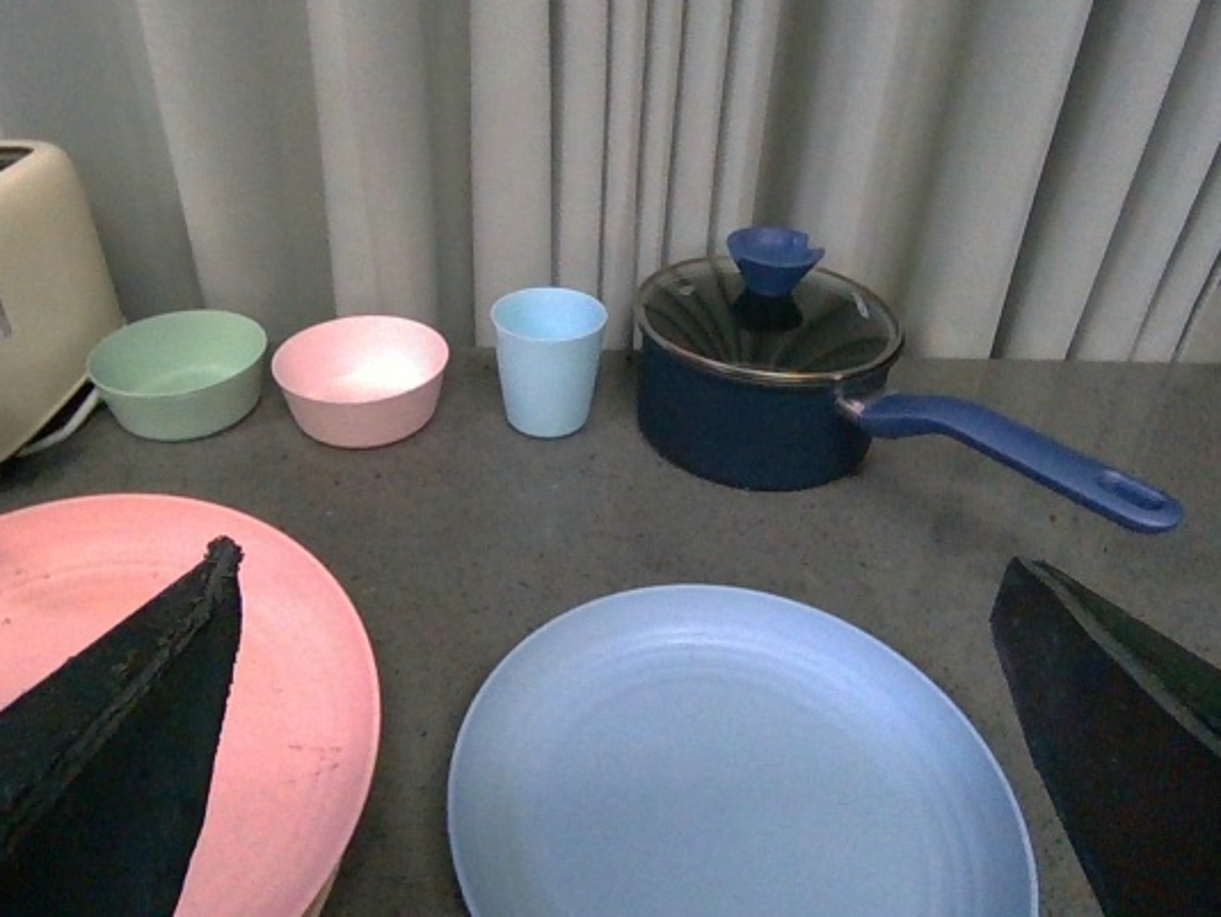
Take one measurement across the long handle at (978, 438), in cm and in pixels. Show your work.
Real size ~ 16.4 cm
Edge pixels: (865, 398), (1184, 513)
Size in pixels = sqrt((1184 - 865)**2 + (513 - 398)**2) = 339 px
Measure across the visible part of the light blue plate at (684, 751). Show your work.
Real size ~ 22.2 cm
Edge pixels: (456, 751), (988, 751)
Size in pixels = 988 - 456 = 532 px
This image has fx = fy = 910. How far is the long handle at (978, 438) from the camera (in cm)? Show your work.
Distance from the camera = focal length * real size / size in pixels = 910 * 16.4 / 339 = 44.0 cm
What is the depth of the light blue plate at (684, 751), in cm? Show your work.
Distance from the camera = focal length * real size / size in pixels = 910 * 22.2 / 532 = 38.0 cm
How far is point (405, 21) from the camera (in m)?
0.61
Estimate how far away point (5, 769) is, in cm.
6.6
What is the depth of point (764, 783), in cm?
38.3
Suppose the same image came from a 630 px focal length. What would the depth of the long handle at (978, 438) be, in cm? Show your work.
Distance from the camera = focal length * real size / size in pixels = 630 * 16.4 / 339 = 30.5 cm
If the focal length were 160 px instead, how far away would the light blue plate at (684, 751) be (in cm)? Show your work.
Distance from the camera = focal length * real size / size in pixels = 160 * 22.2 / 532 = 6.7 cm
